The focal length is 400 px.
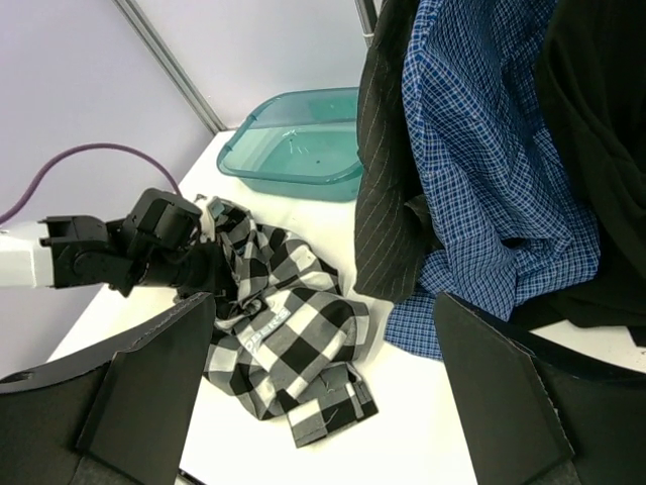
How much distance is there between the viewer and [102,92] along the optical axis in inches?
33.08

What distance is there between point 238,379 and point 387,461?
0.21 m

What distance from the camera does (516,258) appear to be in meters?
0.43

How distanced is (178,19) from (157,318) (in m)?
0.93

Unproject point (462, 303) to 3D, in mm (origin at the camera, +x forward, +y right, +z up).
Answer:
(125, 43, -18)

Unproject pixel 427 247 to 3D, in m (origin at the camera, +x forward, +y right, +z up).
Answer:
(0.459, 0.116, 0.000)

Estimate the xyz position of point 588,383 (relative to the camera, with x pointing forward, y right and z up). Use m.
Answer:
(0.062, 0.042, -0.022)

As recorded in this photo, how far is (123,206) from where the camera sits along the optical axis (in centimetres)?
90.9

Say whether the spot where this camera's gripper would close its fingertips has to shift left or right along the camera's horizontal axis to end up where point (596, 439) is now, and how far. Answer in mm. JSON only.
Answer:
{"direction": "right", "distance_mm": 44}

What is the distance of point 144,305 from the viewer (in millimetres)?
755

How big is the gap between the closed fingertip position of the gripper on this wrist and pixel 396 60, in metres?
0.23

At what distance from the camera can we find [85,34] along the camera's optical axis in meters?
0.80

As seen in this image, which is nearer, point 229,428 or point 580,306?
point 580,306

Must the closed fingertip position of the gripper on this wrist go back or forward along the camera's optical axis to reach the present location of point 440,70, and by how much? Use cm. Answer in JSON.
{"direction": "forward", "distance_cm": 12.6}

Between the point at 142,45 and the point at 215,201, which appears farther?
the point at 142,45

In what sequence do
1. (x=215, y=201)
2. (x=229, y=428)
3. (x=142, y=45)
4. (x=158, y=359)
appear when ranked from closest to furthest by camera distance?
(x=158, y=359), (x=229, y=428), (x=215, y=201), (x=142, y=45)

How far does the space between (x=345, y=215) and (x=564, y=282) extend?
1.177ft

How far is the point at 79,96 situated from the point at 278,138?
41.6cm

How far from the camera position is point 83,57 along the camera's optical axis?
80.0 centimetres

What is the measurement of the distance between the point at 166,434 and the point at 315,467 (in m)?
0.41

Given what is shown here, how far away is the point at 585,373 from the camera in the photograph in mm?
71

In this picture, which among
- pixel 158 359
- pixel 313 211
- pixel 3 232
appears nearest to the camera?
pixel 158 359

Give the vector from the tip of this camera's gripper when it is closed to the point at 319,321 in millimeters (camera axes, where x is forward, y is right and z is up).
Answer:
(350, -8, -75)

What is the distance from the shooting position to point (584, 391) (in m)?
0.06

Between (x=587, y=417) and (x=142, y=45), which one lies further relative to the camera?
(x=142, y=45)

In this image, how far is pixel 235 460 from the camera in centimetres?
50.0

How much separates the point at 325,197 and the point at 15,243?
0.46 metres
